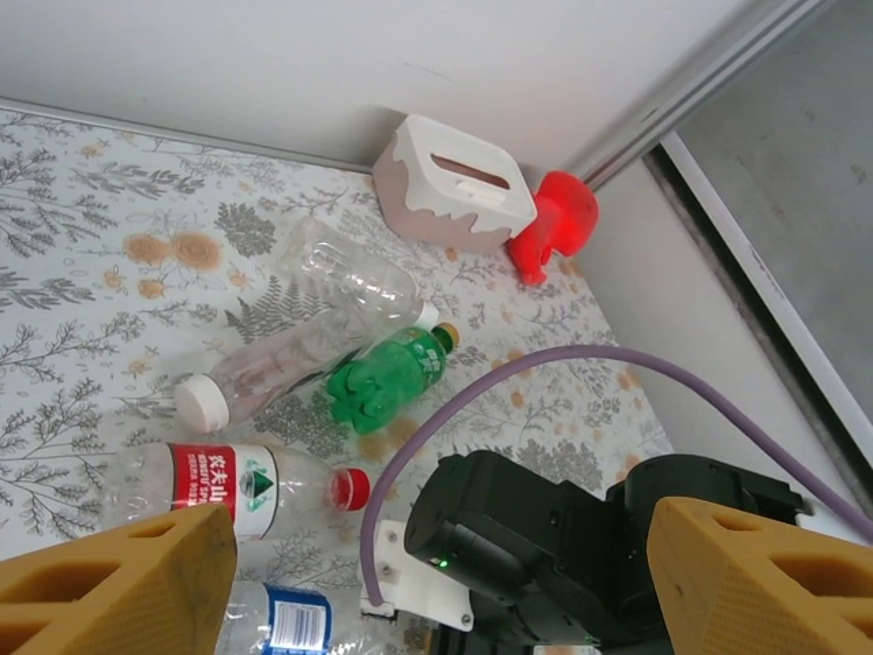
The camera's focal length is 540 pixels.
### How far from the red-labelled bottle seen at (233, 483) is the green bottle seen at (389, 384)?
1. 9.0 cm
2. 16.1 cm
2. 16.1 cm

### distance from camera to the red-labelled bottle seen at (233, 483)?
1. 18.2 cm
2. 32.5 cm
2. 32.5 cm

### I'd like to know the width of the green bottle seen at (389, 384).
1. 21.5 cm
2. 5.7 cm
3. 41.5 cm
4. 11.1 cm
2. 5.7 cm

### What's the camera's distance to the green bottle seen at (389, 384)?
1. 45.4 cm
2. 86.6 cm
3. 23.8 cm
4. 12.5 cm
1. 45.4 cm

